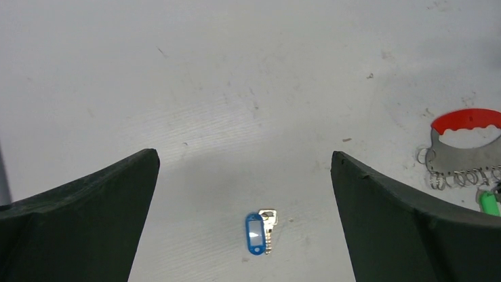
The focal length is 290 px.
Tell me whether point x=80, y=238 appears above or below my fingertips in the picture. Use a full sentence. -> In the picture, point x=80, y=238 is below the fingertips.
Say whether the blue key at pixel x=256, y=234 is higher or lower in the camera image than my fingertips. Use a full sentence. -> The blue key at pixel x=256, y=234 is lower in the camera image.
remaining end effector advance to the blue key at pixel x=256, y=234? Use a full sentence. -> The blue key at pixel x=256, y=234 lies ahead of the gripper tips, along the gripper axis, by 4 cm.
